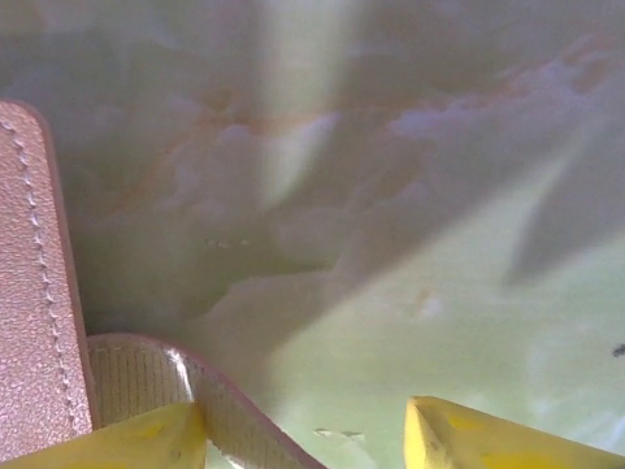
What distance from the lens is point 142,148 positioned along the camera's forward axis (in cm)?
8.6

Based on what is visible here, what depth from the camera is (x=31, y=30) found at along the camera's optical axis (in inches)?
3.09

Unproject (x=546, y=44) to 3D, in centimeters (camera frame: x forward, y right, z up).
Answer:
(9.0, 4.1, 3.4)

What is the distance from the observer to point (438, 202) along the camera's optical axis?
3.77 inches

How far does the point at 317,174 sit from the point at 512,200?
0.038 m

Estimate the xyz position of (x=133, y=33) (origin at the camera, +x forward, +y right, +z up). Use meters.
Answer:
(0.081, -0.029, 0.033)

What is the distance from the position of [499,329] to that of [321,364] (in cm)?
3.8

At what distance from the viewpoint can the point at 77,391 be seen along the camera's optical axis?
86mm

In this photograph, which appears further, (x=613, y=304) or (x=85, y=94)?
(x=613, y=304)

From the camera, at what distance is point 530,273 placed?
0.103 metres

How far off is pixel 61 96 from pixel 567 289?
0.336 feet

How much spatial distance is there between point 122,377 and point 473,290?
7.0 centimetres

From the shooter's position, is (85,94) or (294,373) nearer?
(85,94)

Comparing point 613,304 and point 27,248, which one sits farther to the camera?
point 613,304

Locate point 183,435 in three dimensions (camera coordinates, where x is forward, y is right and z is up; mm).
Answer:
(79, -20, -31)

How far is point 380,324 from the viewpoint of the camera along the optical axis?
102mm

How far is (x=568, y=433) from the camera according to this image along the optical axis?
11.6 centimetres

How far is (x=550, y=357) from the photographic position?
0.110 meters

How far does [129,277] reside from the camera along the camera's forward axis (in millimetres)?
92

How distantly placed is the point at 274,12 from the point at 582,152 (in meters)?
0.063

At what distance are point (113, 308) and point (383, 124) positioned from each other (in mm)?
60
